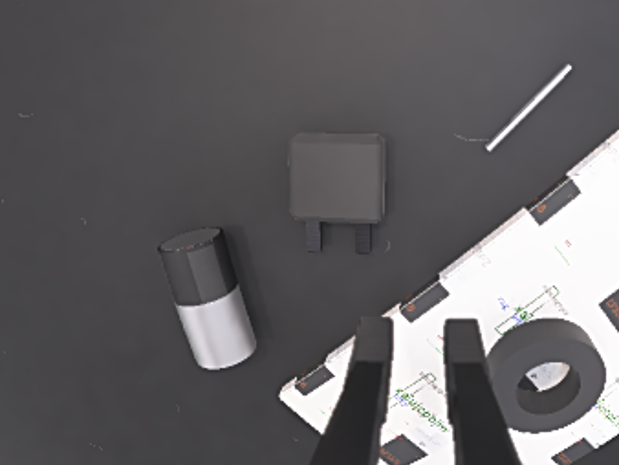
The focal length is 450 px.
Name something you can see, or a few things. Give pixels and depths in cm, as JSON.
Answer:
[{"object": "battery", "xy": [207, 297], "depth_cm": 20.2}, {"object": "book", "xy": [541, 268], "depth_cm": 18.2}, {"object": "plug", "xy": [337, 183], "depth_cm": 18.6}]

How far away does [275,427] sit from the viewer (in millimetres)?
261

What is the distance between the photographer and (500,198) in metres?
0.186

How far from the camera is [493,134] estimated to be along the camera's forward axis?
178mm

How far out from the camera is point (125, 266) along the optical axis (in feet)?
0.814

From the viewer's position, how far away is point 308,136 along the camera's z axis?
0.186 meters

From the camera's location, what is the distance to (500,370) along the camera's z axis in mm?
182

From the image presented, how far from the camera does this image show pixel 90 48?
0.212 meters

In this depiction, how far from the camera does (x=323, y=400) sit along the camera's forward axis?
0.233 metres
